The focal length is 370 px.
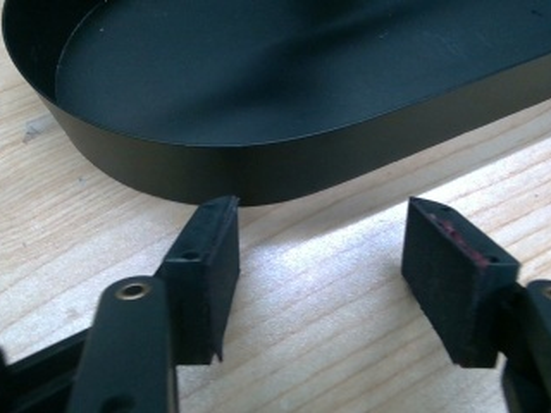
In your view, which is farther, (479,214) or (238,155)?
(479,214)

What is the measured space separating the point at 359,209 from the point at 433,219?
0.130 feet

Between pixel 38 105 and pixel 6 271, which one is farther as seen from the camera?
pixel 38 105

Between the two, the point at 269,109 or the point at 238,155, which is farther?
the point at 269,109

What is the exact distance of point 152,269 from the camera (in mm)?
109

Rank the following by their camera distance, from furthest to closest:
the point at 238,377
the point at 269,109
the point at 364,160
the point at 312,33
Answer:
the point at 312,33 → the point at 269,109 → the point at 364,160 → the point at 238,377

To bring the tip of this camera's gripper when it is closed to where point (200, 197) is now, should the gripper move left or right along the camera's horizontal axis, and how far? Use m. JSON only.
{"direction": "left", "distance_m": 0.036}

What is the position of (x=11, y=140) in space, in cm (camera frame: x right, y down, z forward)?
(-9.4, -2.4, 13.4)

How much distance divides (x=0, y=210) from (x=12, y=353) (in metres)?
0.047

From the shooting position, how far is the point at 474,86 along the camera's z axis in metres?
0.106

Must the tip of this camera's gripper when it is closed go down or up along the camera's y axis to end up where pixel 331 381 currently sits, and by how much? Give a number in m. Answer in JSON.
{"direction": "down", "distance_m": 0.037}

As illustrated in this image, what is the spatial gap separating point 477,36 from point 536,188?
0.076 metres

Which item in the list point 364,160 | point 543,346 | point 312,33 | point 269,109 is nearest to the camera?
point 543,346

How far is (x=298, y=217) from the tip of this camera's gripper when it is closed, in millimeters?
8

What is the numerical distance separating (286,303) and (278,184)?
34 millimetres

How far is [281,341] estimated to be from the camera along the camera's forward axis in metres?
0.098

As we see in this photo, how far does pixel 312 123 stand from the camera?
0.435ft

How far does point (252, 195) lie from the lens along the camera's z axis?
112 mm

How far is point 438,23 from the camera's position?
6.37 inches

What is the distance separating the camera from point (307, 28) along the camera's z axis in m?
0.160

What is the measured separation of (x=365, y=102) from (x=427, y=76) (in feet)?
0.098

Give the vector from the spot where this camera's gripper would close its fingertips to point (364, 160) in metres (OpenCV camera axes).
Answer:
(0.014, -0.021, 0.002)

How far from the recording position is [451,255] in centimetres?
7.1

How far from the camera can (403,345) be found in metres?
0.096

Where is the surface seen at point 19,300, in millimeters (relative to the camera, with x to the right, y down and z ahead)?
(-71, 26, 105)

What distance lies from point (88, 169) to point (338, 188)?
8.4 centimetres

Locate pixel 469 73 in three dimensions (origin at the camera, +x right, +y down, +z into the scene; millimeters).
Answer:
(77, -53, 146)
